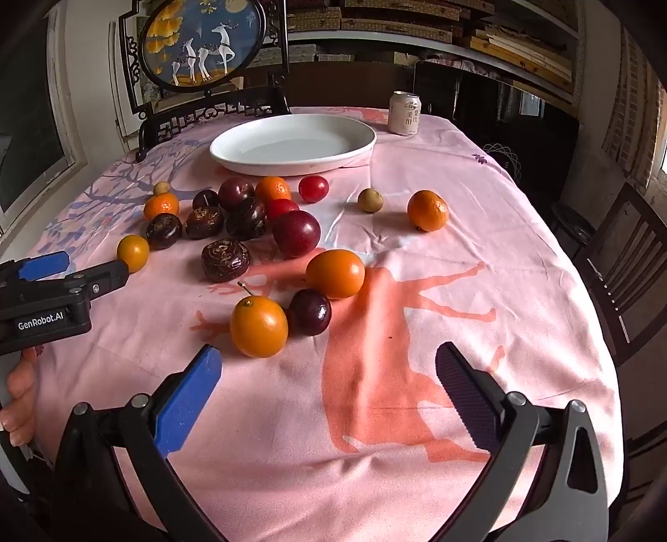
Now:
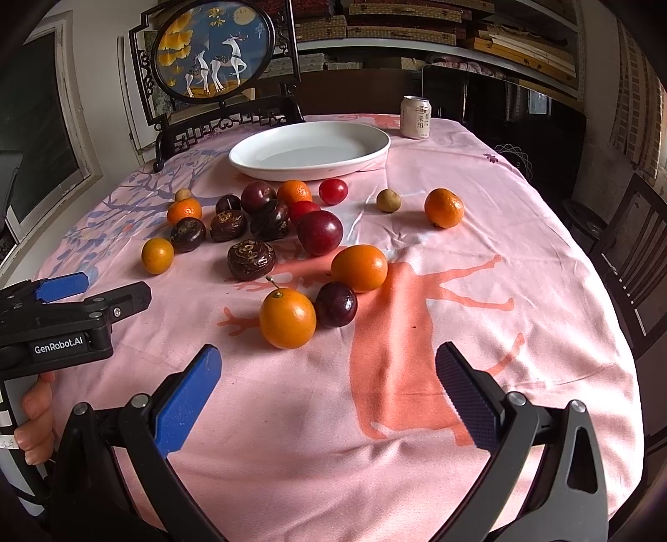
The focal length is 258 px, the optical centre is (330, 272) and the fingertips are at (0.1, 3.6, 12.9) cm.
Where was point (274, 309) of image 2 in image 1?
[244, 318]
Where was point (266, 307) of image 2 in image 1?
[236, 314]
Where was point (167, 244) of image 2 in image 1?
[142, 242]
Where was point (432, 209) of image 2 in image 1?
[415, 211]
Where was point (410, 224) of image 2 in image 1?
[392, 226]
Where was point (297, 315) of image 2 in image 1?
[268, 324]
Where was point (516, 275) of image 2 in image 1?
[499, 285]
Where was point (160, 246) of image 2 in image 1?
[135, 243]
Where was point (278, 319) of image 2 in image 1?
[248, 327]
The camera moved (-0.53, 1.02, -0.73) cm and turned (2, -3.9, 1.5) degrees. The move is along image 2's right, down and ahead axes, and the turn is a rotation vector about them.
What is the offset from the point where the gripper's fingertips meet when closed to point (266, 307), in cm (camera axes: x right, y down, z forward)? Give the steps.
In image 1: (236, 314)
Lens distortion: too large to triangulate
Estimated depth ≈ 14.5 cm
Right of the camera = (x − centre x) × depth ÷ focal length = (266 − 330) × 14.5 ÷ 258 = -3.6 cm
Down from the camera = (y − centre y) × depth ÷ focal length = (307 − 272) × 14.5 ÷ 258 = 2.0 cm
From the fingertips = (right, down, depth) − fingertips = (-3.6, 2.0, 14.5) − (0.1, 3.6, 12.9) = (-3.7, -1.6, 1.6) cm
If I closed now, would that point be between the fingertips? no
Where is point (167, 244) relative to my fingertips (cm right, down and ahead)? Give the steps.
In image 1: (142, 242)
Lens distortion: too large to triangulate
Estimated depth ≈ 21.8 cm
Right of the camera ≈ -16.2 cm
Down from the camera ≈ -2.8 cm
From the fingertips = (right, down, depth) − fingertips = (-16.2, -2.8, 21.8) − (0.1, 3.6, 12.9) = (-16.3, -6.4, 8.9) cm
If I closed now, would that point be between the fingertips? no
